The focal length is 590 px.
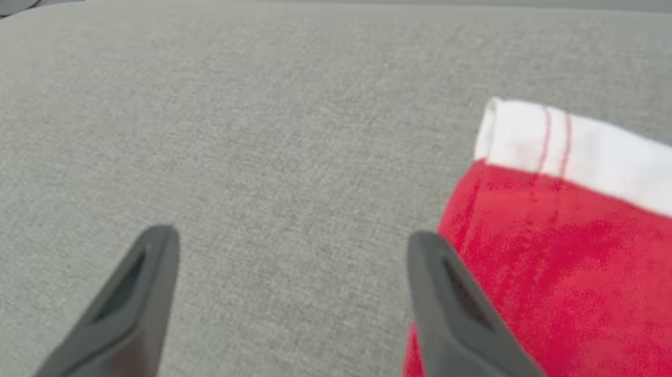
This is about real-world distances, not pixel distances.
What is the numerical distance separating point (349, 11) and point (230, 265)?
168 millimetres

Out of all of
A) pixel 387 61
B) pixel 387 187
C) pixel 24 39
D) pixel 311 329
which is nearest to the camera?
pixel 311 329

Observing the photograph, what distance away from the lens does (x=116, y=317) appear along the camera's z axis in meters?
0.082

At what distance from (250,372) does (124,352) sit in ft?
0.428

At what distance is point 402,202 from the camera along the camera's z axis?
22.9 cm

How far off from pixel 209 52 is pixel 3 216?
14.4cm

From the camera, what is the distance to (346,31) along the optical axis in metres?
0.317

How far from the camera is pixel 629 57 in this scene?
9.91 inches

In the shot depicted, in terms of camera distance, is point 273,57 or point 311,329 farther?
point 273,57

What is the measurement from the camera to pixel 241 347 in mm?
209

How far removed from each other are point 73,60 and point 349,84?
20.4 centimetres

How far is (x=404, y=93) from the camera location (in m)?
0.271

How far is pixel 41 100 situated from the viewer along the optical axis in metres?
0.362

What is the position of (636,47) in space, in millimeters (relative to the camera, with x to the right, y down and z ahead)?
(124, -59, 256)

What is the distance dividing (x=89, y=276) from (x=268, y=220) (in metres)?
0.085

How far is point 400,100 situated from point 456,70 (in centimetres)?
2.9

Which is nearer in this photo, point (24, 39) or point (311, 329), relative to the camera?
point (311, 329)

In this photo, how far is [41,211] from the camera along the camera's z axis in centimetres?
29.2

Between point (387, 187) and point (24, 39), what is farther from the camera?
point (24, 39)

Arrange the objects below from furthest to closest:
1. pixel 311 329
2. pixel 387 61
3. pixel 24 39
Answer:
pixel 24 39 → pixel 387 61 → pixel 311 329

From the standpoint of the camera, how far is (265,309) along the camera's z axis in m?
0.217

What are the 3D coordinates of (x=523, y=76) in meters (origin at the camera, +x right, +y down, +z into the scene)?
(0.079, -0.048, 0.259)

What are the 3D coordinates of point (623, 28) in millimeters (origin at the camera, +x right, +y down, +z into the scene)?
(123, -69, 265)
